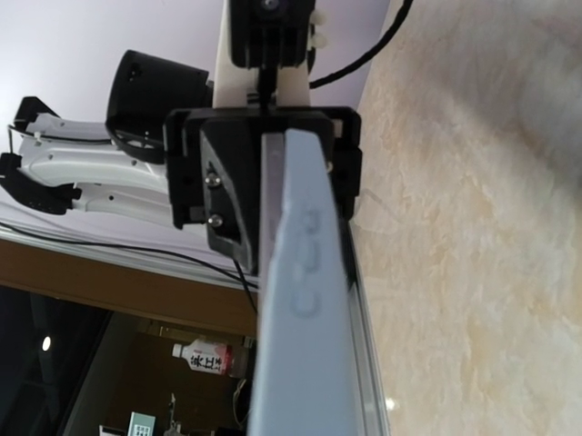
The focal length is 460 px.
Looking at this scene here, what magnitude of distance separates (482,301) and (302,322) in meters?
0.224

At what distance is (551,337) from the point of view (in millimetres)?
187

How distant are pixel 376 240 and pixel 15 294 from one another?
16.035ft

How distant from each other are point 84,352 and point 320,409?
22.109 ft

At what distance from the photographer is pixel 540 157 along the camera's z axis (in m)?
0.222

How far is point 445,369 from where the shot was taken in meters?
0.277

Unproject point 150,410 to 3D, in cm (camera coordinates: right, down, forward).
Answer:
(-170.3, 240.3, 543.7)

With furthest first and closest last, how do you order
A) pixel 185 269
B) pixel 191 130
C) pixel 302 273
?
pixel 185 269, pixel 191 130, pixel 302 273

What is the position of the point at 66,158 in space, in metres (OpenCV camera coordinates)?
(-0.201, -0.055, 0.399)

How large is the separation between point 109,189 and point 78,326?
6005 millimetres

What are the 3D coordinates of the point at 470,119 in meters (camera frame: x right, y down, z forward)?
(0.130, -0.070, 0.312)

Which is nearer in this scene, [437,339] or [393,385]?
[437,339]

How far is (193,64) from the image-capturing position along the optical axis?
69.1 cm

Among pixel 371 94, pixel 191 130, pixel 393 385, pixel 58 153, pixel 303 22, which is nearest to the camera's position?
pixel 303 22

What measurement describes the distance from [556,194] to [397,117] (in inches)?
11.78

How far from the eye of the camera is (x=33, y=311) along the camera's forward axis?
15.425 ft

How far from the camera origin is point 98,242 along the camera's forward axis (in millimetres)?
869

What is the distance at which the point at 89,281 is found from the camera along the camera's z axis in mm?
1721

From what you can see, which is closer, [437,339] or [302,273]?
[302,273]

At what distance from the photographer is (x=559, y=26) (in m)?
0.217

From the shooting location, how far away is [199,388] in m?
5.644

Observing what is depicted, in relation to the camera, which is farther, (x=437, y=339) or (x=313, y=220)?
(x=437, y=339)

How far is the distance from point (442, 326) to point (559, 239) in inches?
4.71
